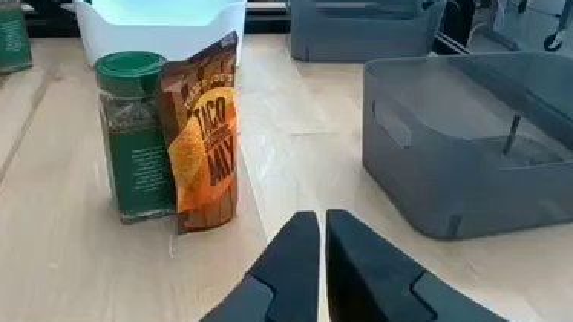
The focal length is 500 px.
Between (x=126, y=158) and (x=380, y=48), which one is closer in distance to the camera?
(x=126, y=158)

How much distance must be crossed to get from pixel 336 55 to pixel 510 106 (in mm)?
233

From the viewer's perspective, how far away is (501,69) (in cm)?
43.6

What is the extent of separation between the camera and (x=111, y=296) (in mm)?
279

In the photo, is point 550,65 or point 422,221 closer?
point 422,221

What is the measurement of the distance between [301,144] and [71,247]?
210mm

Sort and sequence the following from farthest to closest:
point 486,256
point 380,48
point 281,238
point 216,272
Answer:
point 380,48, point 486,256, point 216,272, point 281,238

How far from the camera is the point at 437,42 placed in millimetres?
681

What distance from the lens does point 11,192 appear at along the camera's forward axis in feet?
1.164

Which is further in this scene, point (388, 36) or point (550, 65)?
point (388, 36)

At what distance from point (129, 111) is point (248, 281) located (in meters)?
0.247

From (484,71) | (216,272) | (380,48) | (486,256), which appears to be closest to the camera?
(216,272)

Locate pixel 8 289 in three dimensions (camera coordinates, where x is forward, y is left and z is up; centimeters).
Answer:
(27.9, 15.9, -7.3)

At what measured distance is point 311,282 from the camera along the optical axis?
0.239ft

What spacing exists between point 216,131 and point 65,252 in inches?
4.78

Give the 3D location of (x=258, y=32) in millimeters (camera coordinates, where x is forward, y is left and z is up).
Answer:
(726, 42, 189)

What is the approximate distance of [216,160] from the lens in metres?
0.318

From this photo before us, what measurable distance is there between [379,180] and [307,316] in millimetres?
330

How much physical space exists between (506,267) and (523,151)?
0.552 feet

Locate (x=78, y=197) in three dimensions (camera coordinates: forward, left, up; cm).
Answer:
(35.5, 15.1, -2.6)

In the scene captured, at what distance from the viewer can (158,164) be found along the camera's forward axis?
0.322 metres

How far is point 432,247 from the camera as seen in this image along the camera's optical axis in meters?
0.333

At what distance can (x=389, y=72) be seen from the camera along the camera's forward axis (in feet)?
1.289
